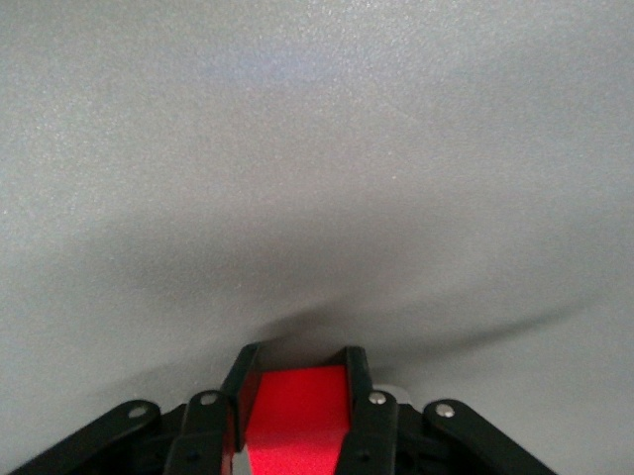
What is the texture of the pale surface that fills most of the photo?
It looks finely speckled or grainy, without any bold pattern.
Does point (x=414, y=188) fall at a range of less than 6cm from the camera?
No.
Quick one: depth of the red cube @ (x=297, y=415)?
Approximately 12.5cm.
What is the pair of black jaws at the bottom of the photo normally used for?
Gripping and holding objects
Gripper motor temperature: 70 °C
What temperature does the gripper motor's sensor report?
70 °C
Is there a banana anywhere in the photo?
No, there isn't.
